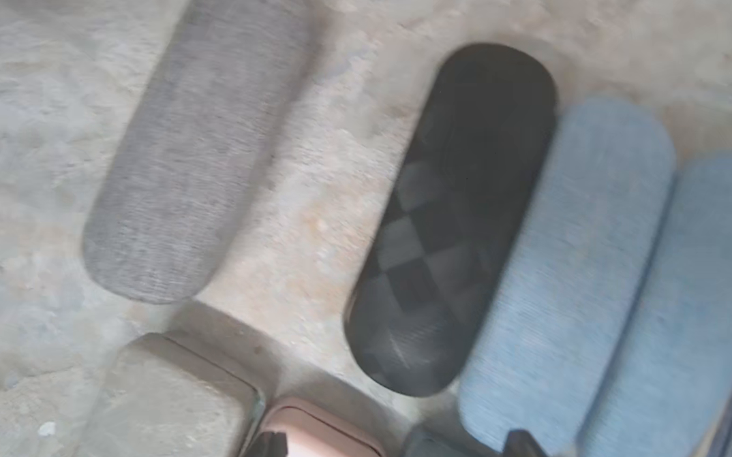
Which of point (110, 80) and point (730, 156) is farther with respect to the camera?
point (110, 80)

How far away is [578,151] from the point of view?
20.0cm

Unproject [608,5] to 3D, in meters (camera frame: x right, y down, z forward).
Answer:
(0.131, -0.112, 0.231)

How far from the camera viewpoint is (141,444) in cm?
22.2

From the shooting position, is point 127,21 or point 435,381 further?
point 127,21

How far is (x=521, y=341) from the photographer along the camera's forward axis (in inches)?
8.11

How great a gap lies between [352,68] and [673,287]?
186mm

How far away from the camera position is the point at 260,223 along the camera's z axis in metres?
0.253

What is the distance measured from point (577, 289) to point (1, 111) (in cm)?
31.8

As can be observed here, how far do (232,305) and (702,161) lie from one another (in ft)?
0.801

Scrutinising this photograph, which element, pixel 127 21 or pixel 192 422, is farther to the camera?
pixel 127 21

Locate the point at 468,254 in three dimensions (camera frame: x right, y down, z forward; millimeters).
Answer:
(47, 11, 208)

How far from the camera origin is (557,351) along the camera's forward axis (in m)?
0.206

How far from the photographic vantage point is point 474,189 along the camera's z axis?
0.682 feet

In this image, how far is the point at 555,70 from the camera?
0.235 meters

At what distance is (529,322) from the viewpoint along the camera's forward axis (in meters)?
0.205

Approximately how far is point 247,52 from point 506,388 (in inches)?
7.38

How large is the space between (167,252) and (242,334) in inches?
2.37

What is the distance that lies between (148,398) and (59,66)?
17.8 centimetres

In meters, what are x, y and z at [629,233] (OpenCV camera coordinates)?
(0.119, 0.002, 0.201)

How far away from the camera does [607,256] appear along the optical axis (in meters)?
0.202
